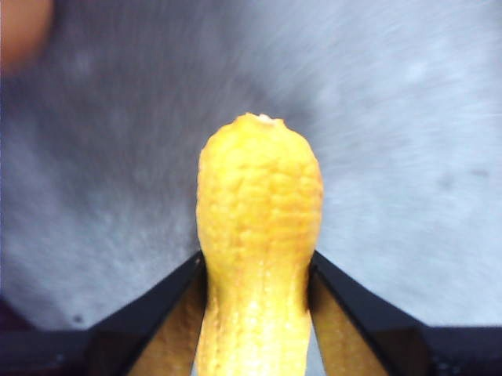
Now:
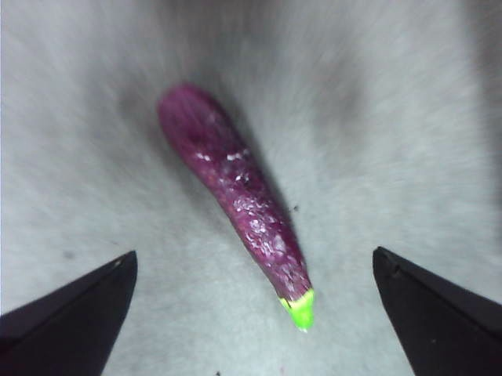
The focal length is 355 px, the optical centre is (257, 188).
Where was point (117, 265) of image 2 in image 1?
on the gripper
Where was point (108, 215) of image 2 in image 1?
out of view
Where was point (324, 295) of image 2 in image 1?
out of view
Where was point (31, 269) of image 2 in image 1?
out of view
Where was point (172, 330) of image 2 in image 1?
out of view
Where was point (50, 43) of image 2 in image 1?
out of view
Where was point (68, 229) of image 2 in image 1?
out of view
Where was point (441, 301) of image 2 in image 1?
on the gripper
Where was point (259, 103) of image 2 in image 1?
out of view
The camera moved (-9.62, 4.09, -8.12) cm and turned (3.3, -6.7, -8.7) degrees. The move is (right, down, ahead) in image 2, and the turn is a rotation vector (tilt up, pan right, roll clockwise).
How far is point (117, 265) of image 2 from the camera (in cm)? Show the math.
Same point in image 1: it moves with the camera, so can't triangulate
Depth by eye ~ 11.4 cm
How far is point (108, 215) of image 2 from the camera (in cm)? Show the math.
Same point in image 1: out of view, so can't triangulate
Depth by eye ~ 22.7 cm
